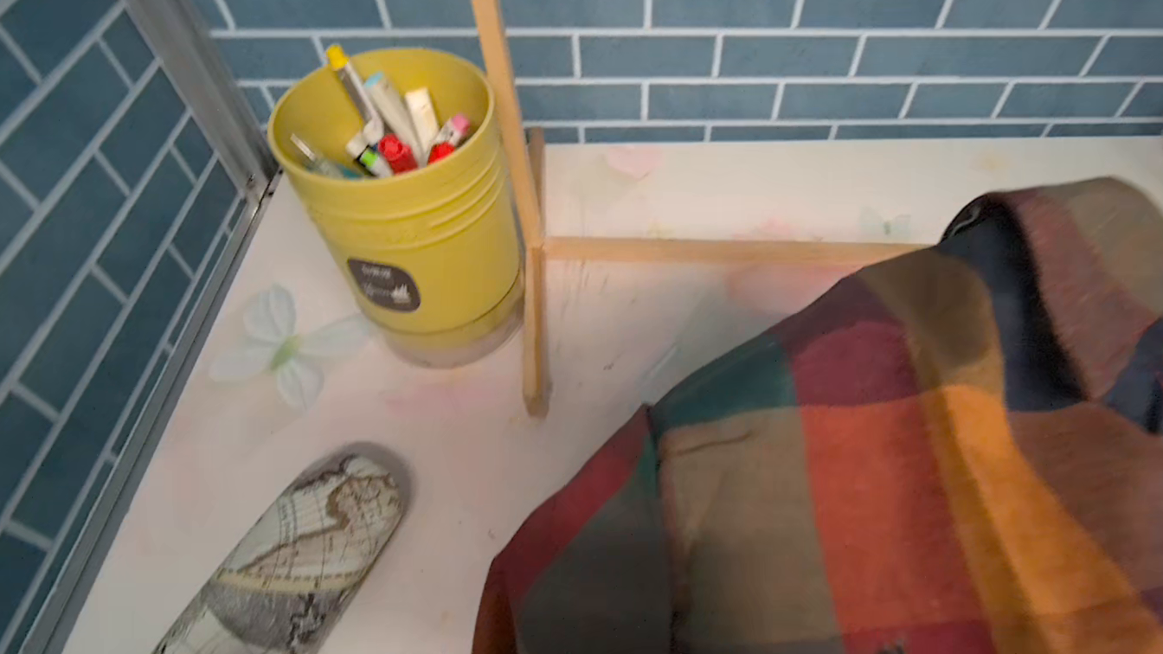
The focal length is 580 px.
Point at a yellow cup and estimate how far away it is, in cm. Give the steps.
Pixel: (416, 232)
Edge pixels: (331, 250), (503, 154)
Size in pixels = sqrt((503 - 331)^2 + (250 - 154)^2) = 197 px
Actual size ≈ 11.0 cm
Distance = focal length * actual size / size in pixels = 580 * 11.0 / 197 = 32.4 cm
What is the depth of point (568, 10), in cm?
47.4
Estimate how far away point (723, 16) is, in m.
0.48
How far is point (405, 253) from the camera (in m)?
0.31
